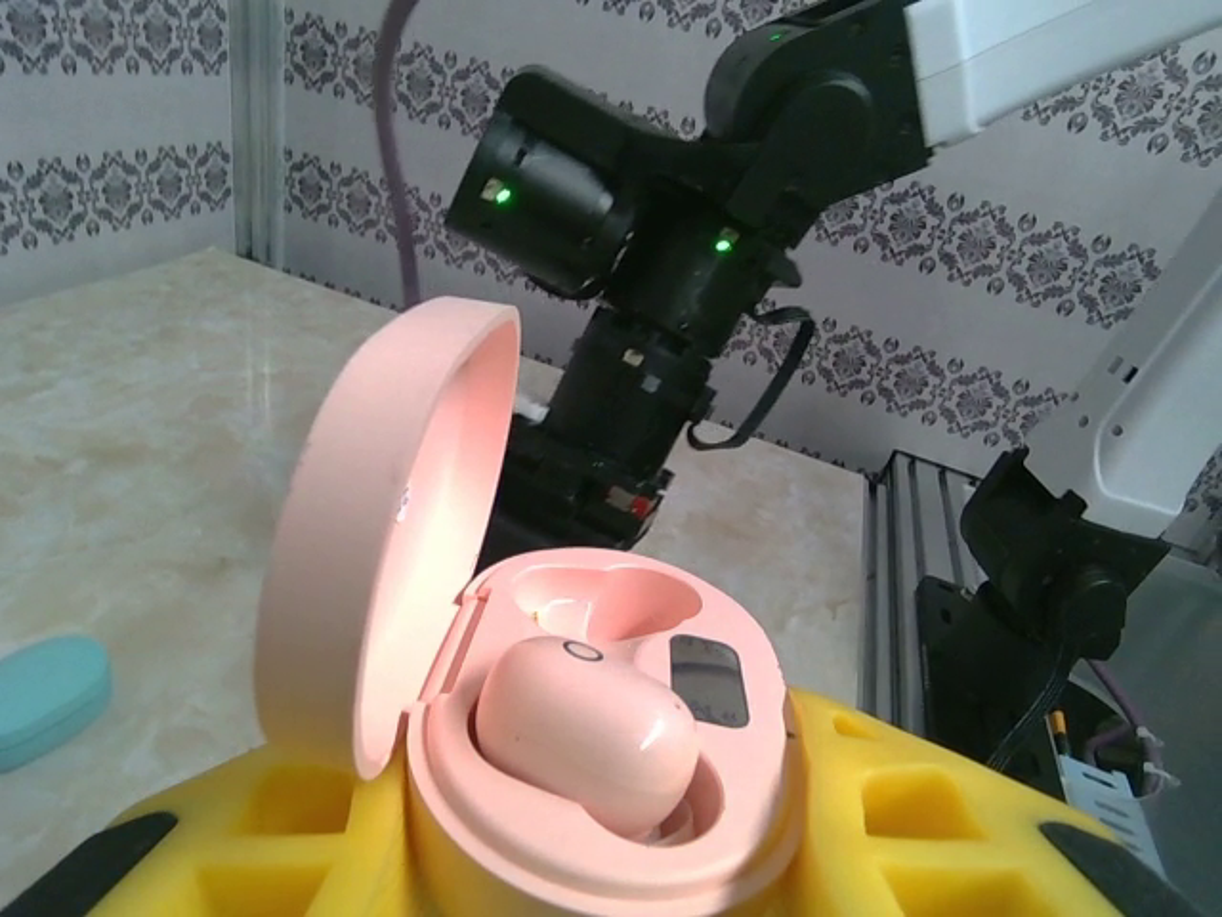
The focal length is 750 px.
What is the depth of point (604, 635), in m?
0.10
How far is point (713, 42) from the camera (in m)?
0.63
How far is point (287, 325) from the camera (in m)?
0.68
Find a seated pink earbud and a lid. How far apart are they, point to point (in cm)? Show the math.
Seated pink earbud: pixel (569, 721), depth ~ 6.6 cm
Lid: pixel (388, 505), depth ~ 5.5 cm
Difference in the image plane ~ 2.4 cm
Depth difference = 6.6 - 5.5 = 1.1 cm
Total distance = sqrt(difference in the image plane**2 + depth difference**2) = sqrt(2.4**2 + 1.1**2) = 2.6 cm
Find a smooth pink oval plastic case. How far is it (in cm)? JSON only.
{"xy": [426, 621], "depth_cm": 8.6}
